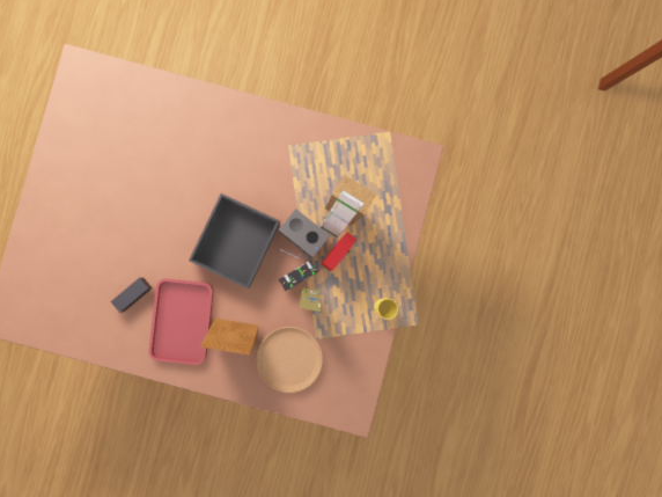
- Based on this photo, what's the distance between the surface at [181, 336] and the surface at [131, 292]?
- about 175 millimetres
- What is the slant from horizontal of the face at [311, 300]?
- about 72 deg
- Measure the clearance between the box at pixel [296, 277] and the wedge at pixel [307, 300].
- about 14 millimetres
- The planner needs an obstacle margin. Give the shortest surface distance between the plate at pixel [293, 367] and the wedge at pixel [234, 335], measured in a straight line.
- about 12 millimetres
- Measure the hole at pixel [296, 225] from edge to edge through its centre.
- about 36 millimetres
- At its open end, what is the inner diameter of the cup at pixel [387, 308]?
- about 50 millimetres
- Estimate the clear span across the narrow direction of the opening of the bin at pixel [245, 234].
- about 157 millimetres
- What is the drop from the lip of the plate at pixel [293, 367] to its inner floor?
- about 11 millimetres
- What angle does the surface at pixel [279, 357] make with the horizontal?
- about 0 deg
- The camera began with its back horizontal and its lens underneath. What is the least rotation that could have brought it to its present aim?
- about 7 deg
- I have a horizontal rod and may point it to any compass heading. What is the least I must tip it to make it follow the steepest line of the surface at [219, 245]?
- about 0 deg
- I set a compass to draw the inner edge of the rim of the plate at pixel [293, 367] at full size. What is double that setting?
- about 170 millimetres
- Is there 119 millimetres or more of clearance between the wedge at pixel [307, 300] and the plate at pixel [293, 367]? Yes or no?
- no
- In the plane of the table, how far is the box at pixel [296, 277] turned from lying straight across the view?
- about 31 deg
